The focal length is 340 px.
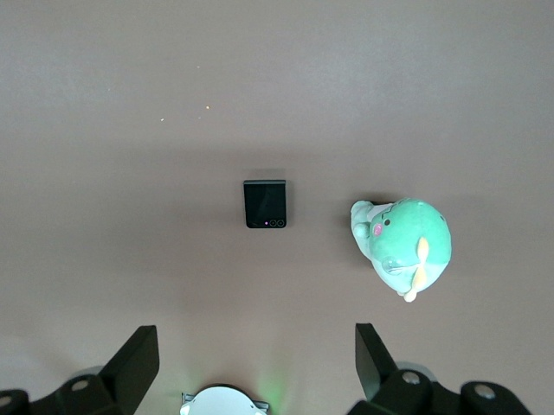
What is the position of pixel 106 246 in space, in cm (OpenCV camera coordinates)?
(-32.7, 7.2, 63.2)

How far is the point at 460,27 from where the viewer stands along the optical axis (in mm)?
483

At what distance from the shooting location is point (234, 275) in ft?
2.059

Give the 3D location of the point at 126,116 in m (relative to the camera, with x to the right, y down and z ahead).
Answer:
(-0.255, -0.155, 0.558)

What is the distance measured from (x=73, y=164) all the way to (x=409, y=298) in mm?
590

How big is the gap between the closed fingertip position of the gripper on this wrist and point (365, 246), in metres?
0.372

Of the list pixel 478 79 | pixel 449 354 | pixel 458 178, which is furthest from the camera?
pixel 449 354

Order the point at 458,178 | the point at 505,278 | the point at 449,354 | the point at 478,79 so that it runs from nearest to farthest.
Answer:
the point at 478,79
the point at 458,178
the point at 505,278
the point at 449,354

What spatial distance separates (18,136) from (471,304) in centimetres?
86.4

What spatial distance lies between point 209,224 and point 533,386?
69.6 centimetres

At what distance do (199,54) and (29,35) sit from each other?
0.911 feet

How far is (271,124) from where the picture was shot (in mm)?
544

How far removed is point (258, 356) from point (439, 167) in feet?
1.622

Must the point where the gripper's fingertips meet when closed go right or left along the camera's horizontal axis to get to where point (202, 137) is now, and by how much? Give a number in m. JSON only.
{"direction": "left", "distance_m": 0.118}

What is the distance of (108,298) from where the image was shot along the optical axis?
2.183 ft

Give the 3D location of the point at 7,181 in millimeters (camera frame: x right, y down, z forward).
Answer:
(-499, -51, 610)

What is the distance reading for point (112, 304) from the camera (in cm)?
66.9

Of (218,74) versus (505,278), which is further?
(505,278)

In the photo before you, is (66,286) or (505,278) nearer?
(505,278)

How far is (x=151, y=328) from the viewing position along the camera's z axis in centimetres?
14.5

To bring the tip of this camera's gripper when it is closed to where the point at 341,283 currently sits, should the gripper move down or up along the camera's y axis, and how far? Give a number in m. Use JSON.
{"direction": "down", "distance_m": 0.077}

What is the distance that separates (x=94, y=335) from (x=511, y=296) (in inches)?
32.08

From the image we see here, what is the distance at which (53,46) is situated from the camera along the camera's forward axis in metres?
0.535

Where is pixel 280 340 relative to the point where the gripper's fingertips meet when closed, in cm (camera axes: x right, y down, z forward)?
(1.3, 20.0, 49.7)

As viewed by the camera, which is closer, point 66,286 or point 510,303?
point 510,303

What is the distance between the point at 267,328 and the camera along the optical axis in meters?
0.655

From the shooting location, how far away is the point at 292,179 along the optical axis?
56.8cm
